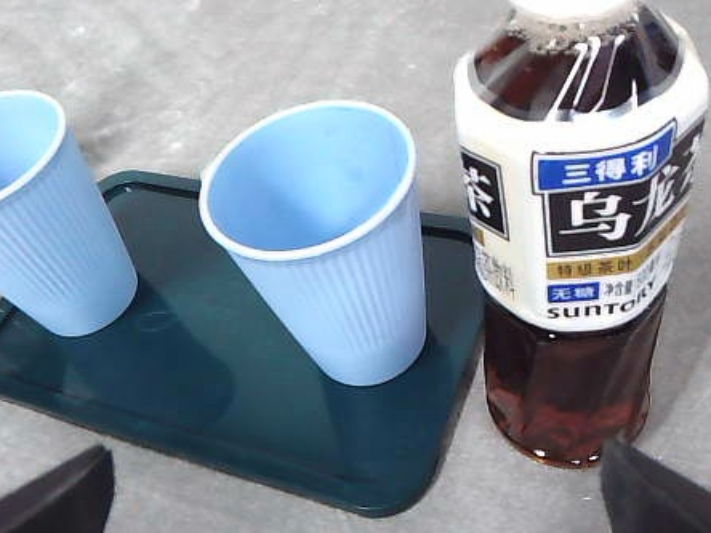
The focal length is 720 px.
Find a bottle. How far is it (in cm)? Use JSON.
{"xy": [580, 106], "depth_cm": 16.3}
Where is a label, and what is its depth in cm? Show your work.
Pixel: (577, 202)
Edges: (467, 199), (692, 179)
Size in pixels = sqrt((692 - 467)^2 + (199 - 179)^2) = 226 px
Real size ≈ 5.8 cm
Depth = focal length * real size / size in pixels = 720 * 5.8 / 226 = 18.5 cm
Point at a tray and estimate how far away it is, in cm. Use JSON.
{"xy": [196, 375], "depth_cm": 35.5}
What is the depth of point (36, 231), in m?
0.318
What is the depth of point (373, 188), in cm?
30.4
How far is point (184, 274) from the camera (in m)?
0.399
